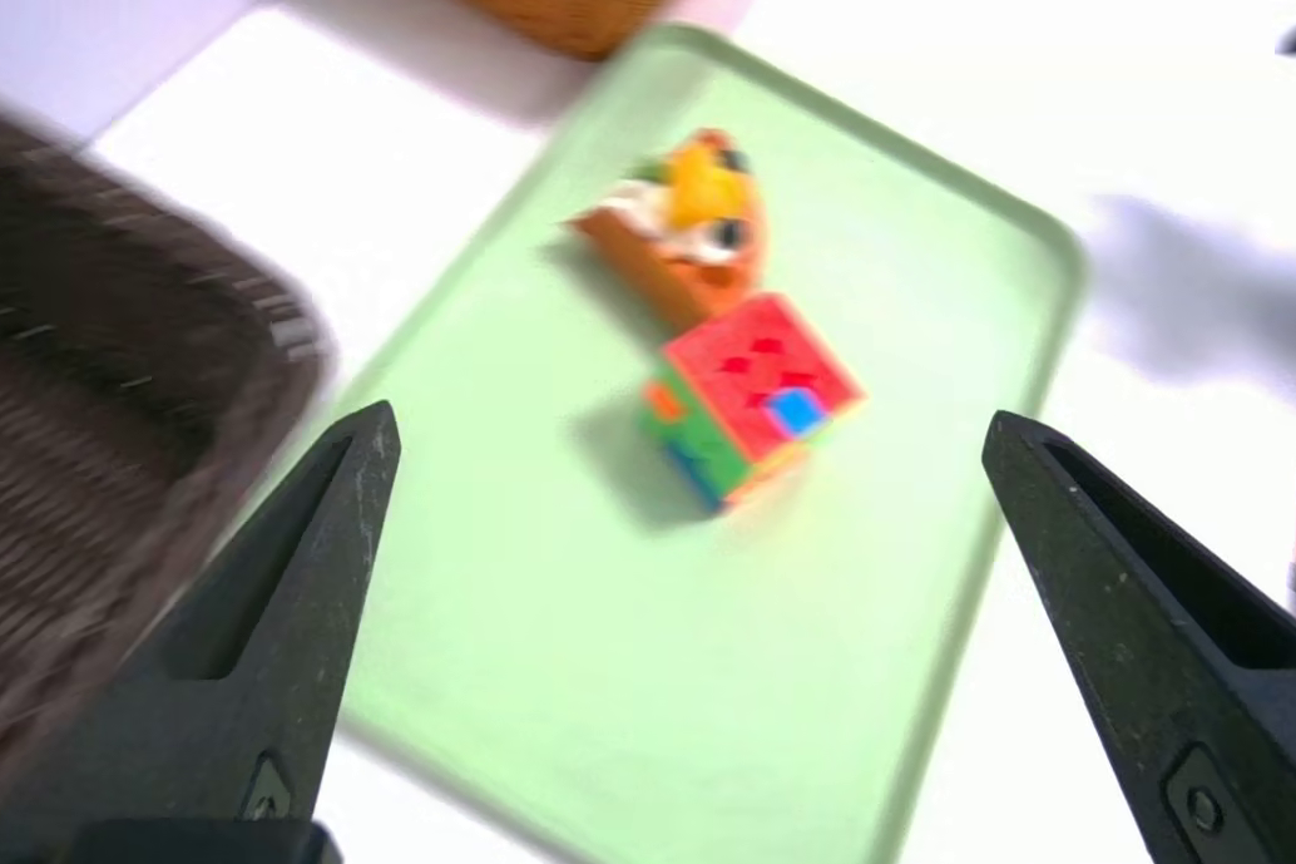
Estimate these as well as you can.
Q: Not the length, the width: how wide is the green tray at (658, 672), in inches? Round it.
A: 11 inches
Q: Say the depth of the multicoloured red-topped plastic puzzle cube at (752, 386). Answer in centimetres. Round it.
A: 30 centimetres
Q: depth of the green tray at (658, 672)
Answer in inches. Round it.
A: 12 inches
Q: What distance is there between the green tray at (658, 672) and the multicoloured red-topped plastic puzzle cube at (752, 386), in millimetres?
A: 114 millimetres
